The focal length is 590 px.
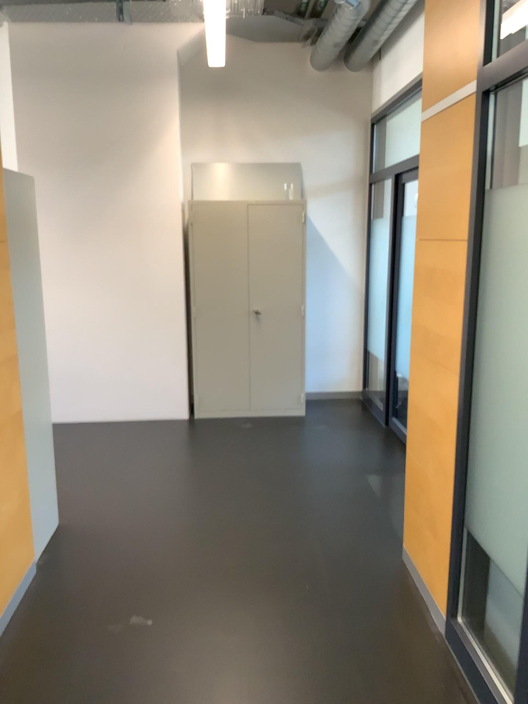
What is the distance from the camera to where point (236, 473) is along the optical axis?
13.3ft

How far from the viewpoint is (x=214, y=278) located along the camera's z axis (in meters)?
5.00

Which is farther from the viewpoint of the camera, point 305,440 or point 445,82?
point 305,440

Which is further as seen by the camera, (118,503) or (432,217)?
(118,503)

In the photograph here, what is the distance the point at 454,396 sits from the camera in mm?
2289

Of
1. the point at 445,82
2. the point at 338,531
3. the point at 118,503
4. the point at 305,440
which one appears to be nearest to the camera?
the point at 445,82

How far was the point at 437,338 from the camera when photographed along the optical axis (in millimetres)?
2408

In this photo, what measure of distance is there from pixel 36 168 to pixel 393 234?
3.02 meters

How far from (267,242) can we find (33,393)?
271cm

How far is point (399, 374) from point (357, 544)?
1.90 meters

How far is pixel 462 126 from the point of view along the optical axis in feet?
7.17

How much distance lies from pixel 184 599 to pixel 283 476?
1.49 meters

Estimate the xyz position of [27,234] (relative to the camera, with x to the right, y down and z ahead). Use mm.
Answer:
(-1079, -507, 2711)

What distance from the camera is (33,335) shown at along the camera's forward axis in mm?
2758

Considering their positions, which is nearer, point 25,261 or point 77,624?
point 77,624

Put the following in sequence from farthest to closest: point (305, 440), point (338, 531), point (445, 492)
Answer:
point (305, 440)
point (338, 531)
point (445, 492)

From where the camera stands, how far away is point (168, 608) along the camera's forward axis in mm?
2564

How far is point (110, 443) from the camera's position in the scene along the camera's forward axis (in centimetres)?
462

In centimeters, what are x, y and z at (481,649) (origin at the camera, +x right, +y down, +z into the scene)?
(82, 115, 222)

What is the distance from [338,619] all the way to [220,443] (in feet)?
7.56

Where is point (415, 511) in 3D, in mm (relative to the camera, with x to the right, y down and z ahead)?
(676, 742, 2623)

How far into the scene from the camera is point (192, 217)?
4.99m

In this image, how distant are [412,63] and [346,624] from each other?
355 centimetres
